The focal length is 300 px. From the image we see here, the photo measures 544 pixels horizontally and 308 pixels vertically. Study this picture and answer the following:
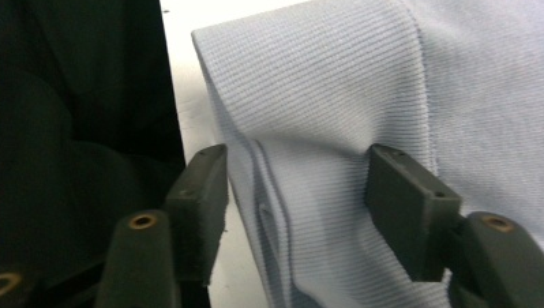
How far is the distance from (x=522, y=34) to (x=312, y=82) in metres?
0.089

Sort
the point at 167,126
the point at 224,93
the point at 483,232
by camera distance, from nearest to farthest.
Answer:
the point at 483,232 < the point at 224,93 < the point at 167,126

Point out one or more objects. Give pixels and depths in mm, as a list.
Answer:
- folded pale-blue knit garment [336, 111]: 103 mm

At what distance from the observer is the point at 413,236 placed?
0.075 m

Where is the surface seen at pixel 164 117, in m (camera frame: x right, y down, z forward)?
(-0.088, -0.030, 0.241)

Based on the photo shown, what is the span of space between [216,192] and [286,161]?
0.042m

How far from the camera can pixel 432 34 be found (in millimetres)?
92

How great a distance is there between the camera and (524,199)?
0.129 meters

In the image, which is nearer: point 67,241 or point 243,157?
point 243,157

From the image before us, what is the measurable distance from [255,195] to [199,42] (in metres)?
0.054

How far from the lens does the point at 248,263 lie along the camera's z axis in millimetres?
124

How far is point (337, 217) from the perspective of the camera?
0.098m

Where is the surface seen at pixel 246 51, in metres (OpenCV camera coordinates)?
(-0.009, -0.034, 0.098)

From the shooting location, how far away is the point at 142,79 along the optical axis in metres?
0.225

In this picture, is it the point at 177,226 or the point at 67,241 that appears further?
the point at 67,241

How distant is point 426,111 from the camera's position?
0.101m

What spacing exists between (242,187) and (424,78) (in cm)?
7.6

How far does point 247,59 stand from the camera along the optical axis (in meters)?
0.097
